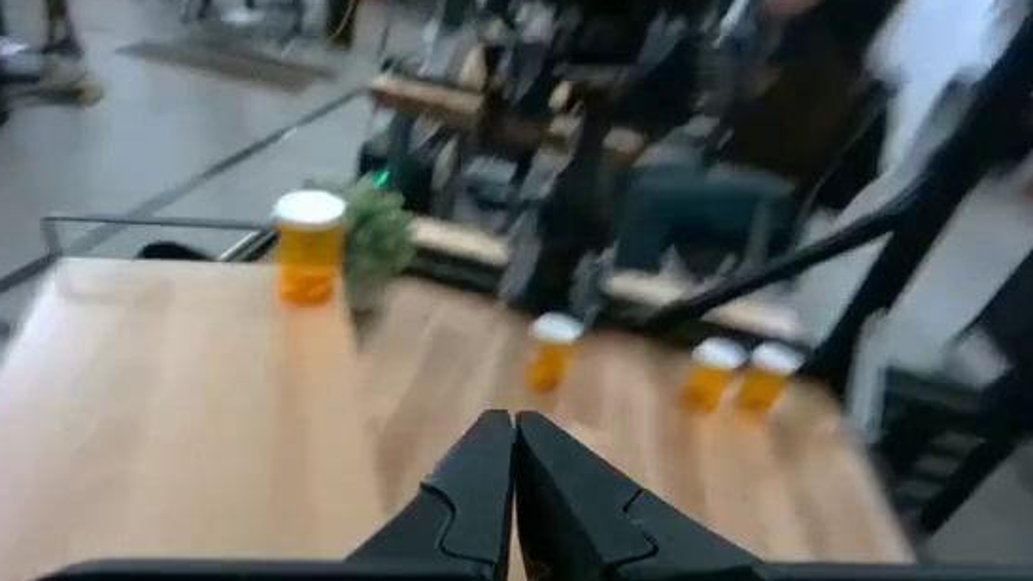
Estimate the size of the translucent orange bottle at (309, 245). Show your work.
Physical span ≈ 7.8 cm
Endpoints: (309, 191), (309, 304)
Span in pixels = 304 - 191 = 113 px
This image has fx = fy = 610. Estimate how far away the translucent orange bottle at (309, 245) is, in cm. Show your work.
Distance from the camera = focal length × physical span / span in pixels = 610 × 7.8 / 113 = 42.1 cm
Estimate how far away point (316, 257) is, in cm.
41.6
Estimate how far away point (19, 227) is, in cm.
233.0
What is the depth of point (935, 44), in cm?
404.4
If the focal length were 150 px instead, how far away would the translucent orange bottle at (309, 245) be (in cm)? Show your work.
Distance from the camera = focal length × physical span / span in pixels = 150 × 7.8 / 113 = 10.4 cm
